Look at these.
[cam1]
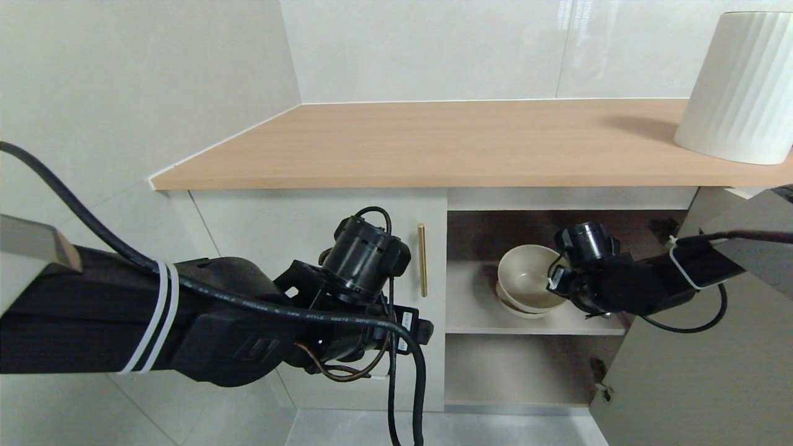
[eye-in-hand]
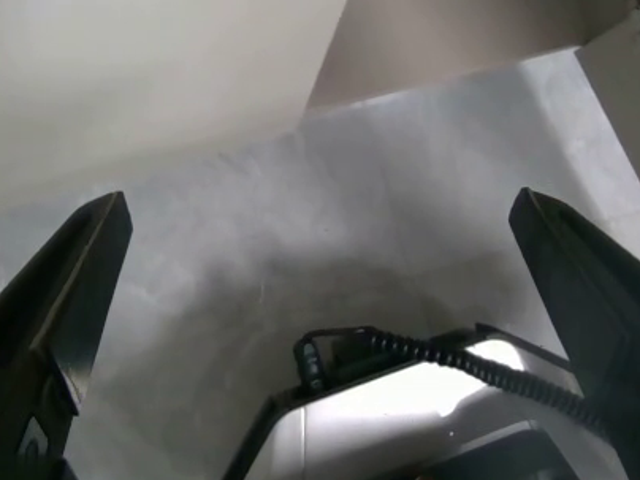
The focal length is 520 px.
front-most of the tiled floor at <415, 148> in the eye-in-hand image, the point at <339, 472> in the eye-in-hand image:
the point at <339, 472> in the eye-in-hand image
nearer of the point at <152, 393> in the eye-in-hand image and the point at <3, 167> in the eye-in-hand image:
the point at <3, 167> in the eye-in-hand image
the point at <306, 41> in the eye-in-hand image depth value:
35.7 centimeters
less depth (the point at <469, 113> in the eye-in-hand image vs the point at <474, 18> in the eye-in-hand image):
the point at <474, 18> in the eye-in-hand image
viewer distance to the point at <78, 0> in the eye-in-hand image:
22.0 centimeters
